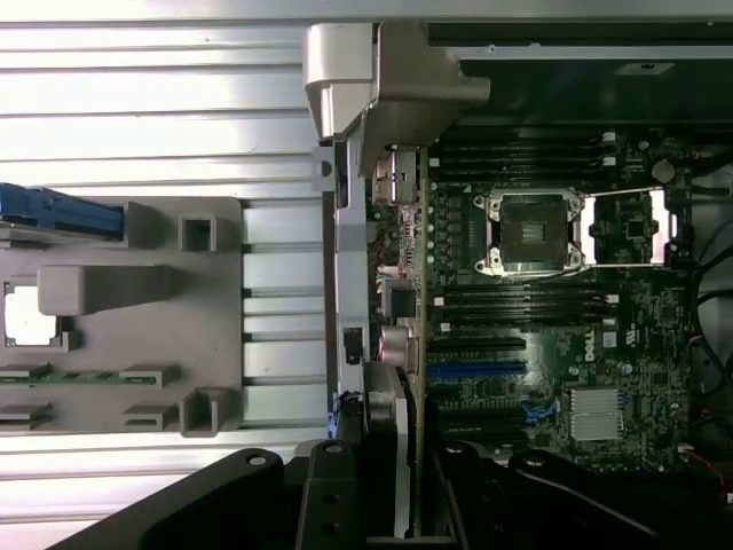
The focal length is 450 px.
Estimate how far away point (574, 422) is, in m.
0.386
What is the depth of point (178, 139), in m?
0.397
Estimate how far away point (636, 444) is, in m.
0.396
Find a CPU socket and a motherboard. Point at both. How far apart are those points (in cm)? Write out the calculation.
CPU socket: pixel (533, 224), depth ≈ 38.6 cm
Motherboard: pixel (558, 240), depth ≈ 38.6 cm
Offset across the image ≈ 2.6 cm
Depth offset = 38.6 − 38.6 = 0.0 cm
Distance = √(offset across the image² + depth offset²) = √(2.6² + 0.0²) = 2.6 cm
